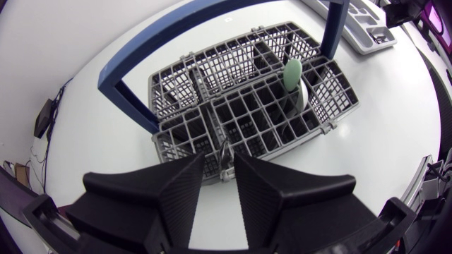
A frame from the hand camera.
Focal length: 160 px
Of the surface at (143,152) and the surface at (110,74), the surface at (143,152) is lower.
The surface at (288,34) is 0.117 metres above the work surface.
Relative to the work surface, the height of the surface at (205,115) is 0.117 metres.
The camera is 0.257 metres above the work surface.
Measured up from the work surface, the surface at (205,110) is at 0.123 metres.
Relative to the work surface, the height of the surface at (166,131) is 0.125 metres.
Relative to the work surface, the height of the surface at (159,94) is 0.117 metres.
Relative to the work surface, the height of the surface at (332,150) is 0.000 metres.
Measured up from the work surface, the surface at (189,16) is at 0.216 metres.
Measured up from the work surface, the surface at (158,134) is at 0.126 metres.
